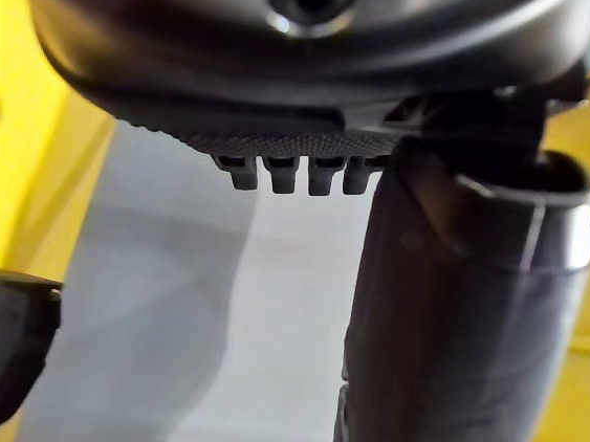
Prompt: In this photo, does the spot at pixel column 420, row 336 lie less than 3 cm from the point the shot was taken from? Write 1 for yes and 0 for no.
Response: 0

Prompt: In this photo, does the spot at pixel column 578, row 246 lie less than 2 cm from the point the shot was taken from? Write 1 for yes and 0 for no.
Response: 0

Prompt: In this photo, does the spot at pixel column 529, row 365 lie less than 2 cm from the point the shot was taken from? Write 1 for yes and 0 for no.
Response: 0

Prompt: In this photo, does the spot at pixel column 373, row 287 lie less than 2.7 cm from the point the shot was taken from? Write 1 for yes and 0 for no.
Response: 0

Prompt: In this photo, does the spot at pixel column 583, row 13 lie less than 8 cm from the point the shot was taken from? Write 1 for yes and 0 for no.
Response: 1

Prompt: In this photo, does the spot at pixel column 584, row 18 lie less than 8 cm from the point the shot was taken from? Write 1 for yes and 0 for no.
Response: 1

